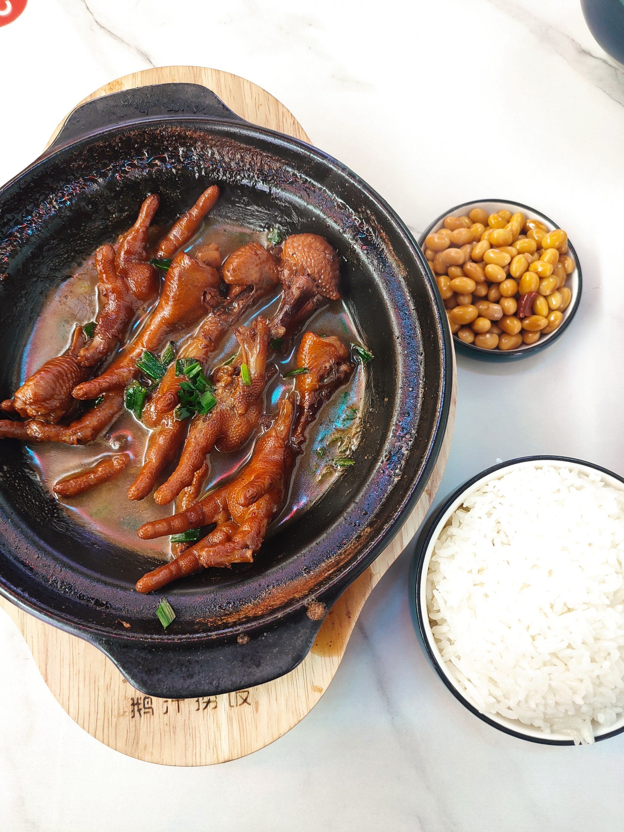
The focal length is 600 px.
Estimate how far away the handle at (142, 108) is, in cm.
29.4
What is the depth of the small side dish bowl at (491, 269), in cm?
32.6
